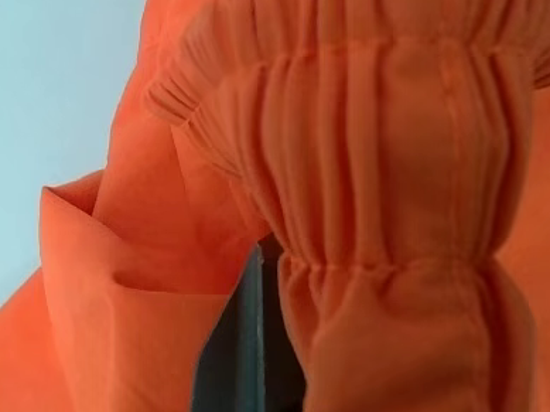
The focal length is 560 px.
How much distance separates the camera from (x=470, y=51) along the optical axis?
0.217 ft

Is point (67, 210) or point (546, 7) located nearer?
point (546, 7)

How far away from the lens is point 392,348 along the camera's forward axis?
62 millimetres

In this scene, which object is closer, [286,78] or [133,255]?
[286,78]

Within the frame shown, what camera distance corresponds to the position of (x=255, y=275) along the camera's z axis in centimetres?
7.6

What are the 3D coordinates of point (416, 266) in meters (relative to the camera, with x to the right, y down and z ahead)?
(0.016, 0.007, 0.065)

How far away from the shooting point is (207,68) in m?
0.07

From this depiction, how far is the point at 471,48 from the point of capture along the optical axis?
6.6 centimetres

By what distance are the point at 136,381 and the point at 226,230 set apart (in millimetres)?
33

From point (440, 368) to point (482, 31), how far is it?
0.04 m

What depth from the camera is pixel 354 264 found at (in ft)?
0.21

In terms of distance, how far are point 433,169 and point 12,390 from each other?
0.12 m

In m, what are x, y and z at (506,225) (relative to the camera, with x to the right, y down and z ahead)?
(0.028, 0.002, 0.068)

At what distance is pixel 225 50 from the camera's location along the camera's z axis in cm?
6.6

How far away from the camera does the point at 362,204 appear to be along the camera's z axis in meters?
0.06

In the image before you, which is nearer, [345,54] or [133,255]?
[345,54]

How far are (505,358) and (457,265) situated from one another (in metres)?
0.01

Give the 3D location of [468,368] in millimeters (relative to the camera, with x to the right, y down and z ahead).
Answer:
(22, 18, 63)

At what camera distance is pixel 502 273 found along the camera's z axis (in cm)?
6.8

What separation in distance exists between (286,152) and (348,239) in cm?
1.2

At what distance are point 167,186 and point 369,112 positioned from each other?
0.06 meters
